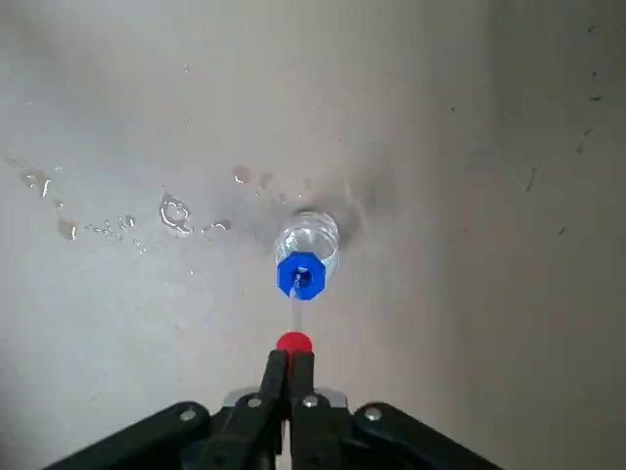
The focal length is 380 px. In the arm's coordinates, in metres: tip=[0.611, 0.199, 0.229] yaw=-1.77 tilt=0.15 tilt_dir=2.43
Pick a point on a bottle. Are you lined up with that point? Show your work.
Bottle: pixel (307, 240)
Going straight down, the gripper lands at: (314, 272)
Error right in the image: about -0.007 m
Error up in the image: about 0.015 m
Image right, in the arm's axes = (cos(yaw), sin(yaw)) = (cos(-1.77), sin(-1.77)) = (-0.198, -0.980)
Image up, in the arm's axes = (-sin(yaw), cos(yaw)) = (0.980, -0.198)
Move = error right * image right + error up * image up = -0.007 * (-0.198, -0.980) + 0.015 * (0.980, -0.198) = (0.016, 0.004) m
Goal = tip + move = (0.611, 0.199) + (0.016, 0.004) = (0.627, 0.203) m
Distance to move = sqrt(0.016^2 + 0.004^2) = 0.016 m
Lined up (within 0.02 m)? 0.016 < 0.02, so yes
